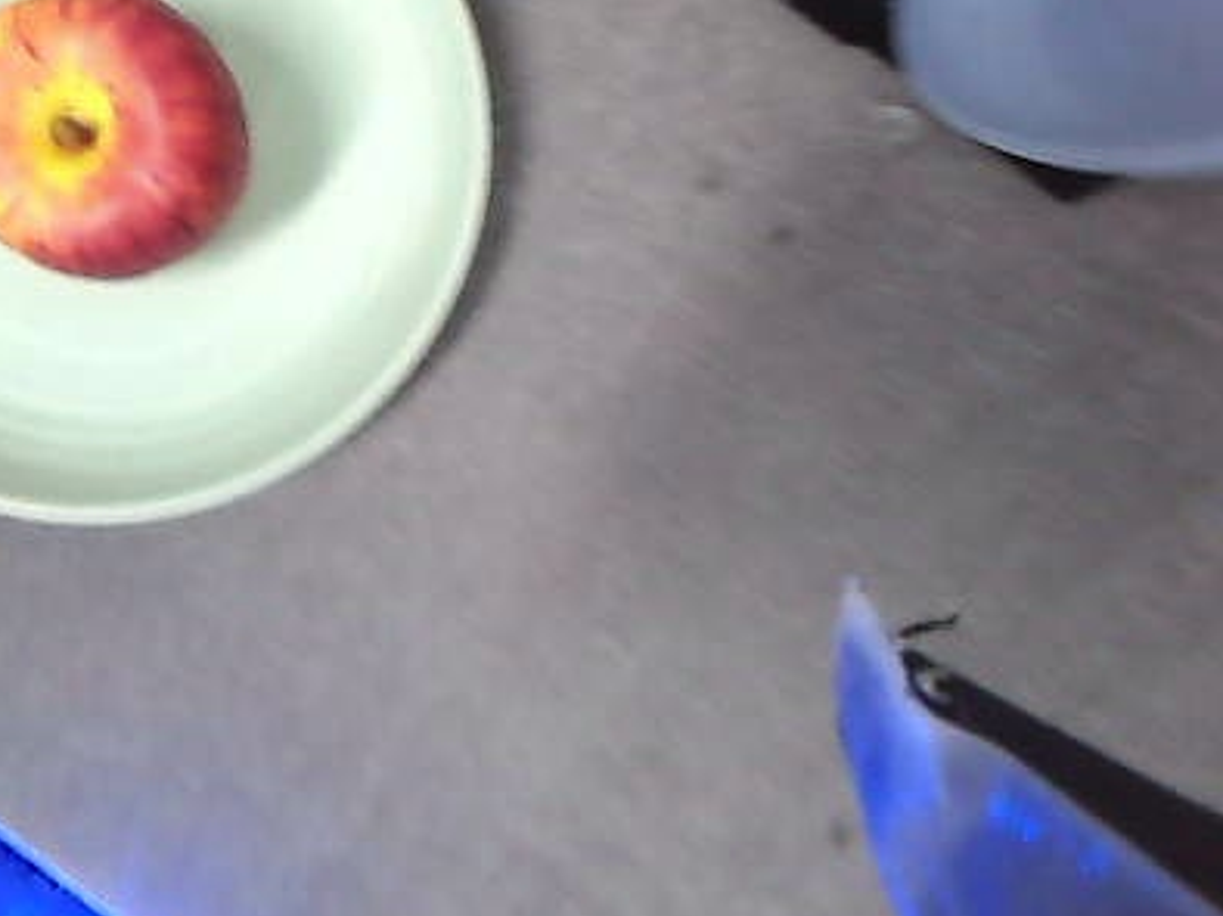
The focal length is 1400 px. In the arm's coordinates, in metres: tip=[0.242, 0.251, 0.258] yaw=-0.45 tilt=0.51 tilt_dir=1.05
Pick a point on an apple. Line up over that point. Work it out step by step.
Apple: at (94, 113)
Where the gripper would land: (360, 612)
Error right in the picture ≈ -0.065 m
Error up in the picture ≈ 0.116 m
Picture right, in the arm's axes = (cos(yaw), sin(yaw)) = (cos(-0.45), sin(-0.45)) = (0.900, -0.435)
Picture up, in the arm's axes = (-sin(yaw), cos(yaw)) = (0.435, 0.900)
Move = error right × picture right + error up × picture up = -0.065 × (0.900, -0.435) + 0.116 × (0.435, 0.900) = (-0.008, 0.133) m
Goal = tip + move = (0.242, 0.251) + (-0.008, 0.133) = (0.234, 0.384) m
Length of the move = √((-0.008)² + 0.133²) = 0.133 m
Already lined up (within 0.02 m)? 0.133 ≥ 0.02, so no
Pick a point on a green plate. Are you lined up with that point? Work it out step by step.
Green plate: at (32, 392)
Where the gripper would land: (360, 612)
Error right in the picture ≈ -0.090 m
Error up in the picture ≈ 0.058 m
Picture right, in the arm's axes = (cos(yaw), sin(yaw)) = (cos(-0.45), sin(-0.45)) = (0.900, -0.435)
Picture up, in the arm's axes = (-sin(yaw), cos(yaw)) = (0.435, 0.900)
Move = error right × picture right + error up × picture up = -0.090 × (0.900, -0.435) + 0.058 × (0.435, 0.900) = (-0.056, 0.091) m
Goal = tip + move = (0.242, 0.251) + (-0.056, 0.091) = (0.186, 0.342) m
Length of the move = √((-0.056)² + 0.091²) = 0.107 m
Lined up (within 0.02 m)? 0.107 ≥ 0.02, so no
